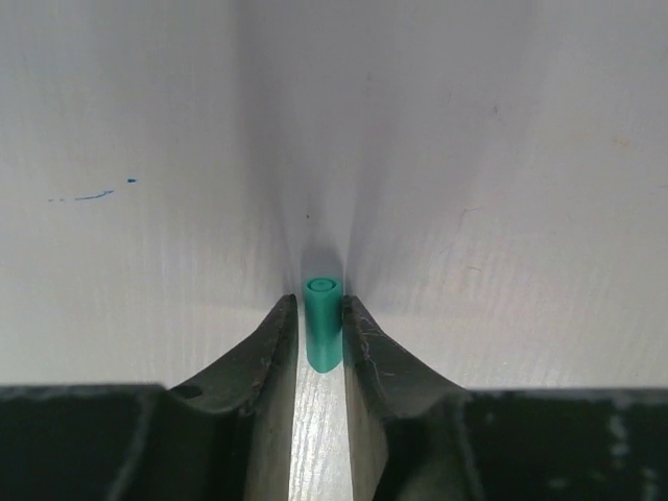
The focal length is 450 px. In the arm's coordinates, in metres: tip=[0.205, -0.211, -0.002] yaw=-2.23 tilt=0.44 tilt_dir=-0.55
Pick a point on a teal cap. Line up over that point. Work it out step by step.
Teal cap: at (324, 289)
Spot straight below the gripper: (320, 305)
Error right in the image ≈ 0.002 m
Error up in the image ≈ 0.013 m
Image right, in the arm's axes = (cos(yaw), sin(yaw)) = (cos(-2.23), sin(-2.23)) = (-0.612, -0.790)
Image up, in the arm's axes = (-sin(yaw), cos(yaw)) = (0.790, -0.612)
Move = error right × image right + error up × image up = 0.002 × (-0.612, -0.790) + 0.013 × (0.790, -0.612) = (0.009, -0.010) m
Goal = tip + move = (0.205, -0.211) + (0.009, -0.010) = (0.214, -0.221) m
Distance to move = √(0.009² + (-0.010)²) = 0.013 m
Lined up to begin with (within 0.02 m)? 0.013 < 0.02, so yes
